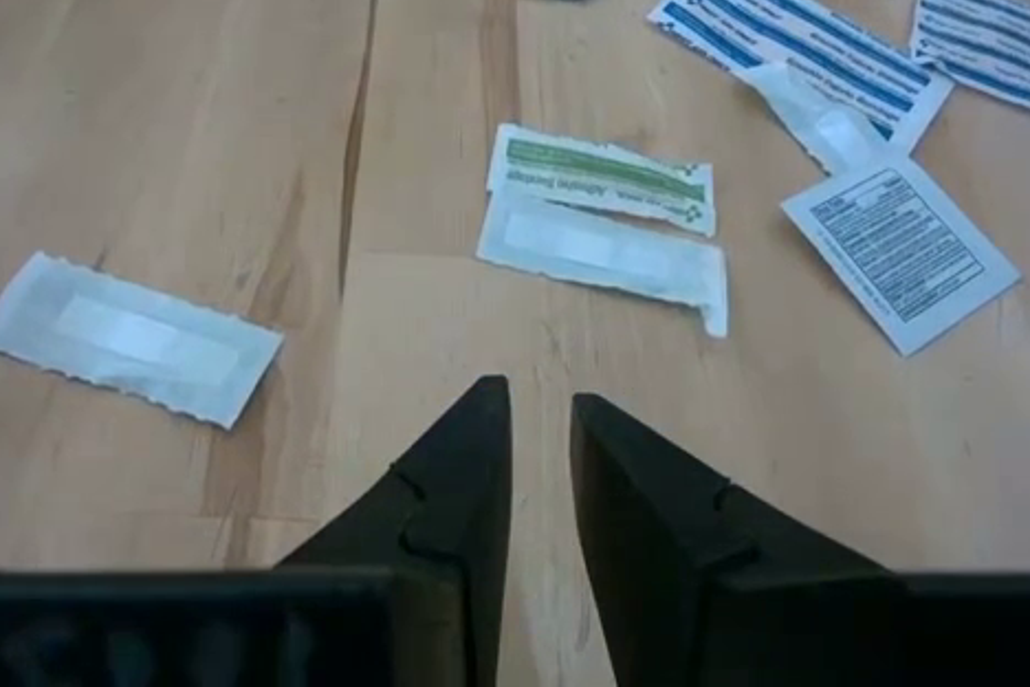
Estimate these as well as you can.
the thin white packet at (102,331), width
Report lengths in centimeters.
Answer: It's about 2.3 cm across.
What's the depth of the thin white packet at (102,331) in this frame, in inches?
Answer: Maybe 6.0 in.
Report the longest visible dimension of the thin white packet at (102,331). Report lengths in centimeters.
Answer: It's 6.1 cm long.
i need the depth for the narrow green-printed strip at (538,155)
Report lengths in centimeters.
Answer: The narrow green-printed strip at (538,155) sits about 19.1 cm away.
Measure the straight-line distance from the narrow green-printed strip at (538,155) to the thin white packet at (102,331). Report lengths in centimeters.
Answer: 11.4 cm
